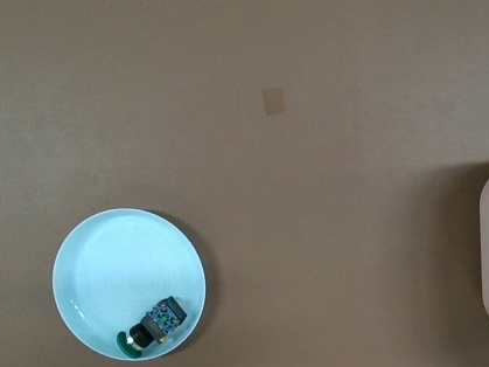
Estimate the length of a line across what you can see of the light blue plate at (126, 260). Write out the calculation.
Physical span ≈ 18.6 cm
Edge pixels: (53, 285), (204, 285)
Span in pixels = 204 - 53 = 151 px
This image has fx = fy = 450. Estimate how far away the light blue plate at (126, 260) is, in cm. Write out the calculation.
Distance = focal length · physical span / span in pixels = 450 · 18.6 / 151 = 55.4 cm
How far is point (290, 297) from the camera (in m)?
0.554
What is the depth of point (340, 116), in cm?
52.6
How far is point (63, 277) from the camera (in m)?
0.551
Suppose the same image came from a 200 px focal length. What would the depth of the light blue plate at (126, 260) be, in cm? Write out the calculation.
Distance = focal length · physical span / span in pixels = 200 · 18.6 / 151 = 24.6 cm
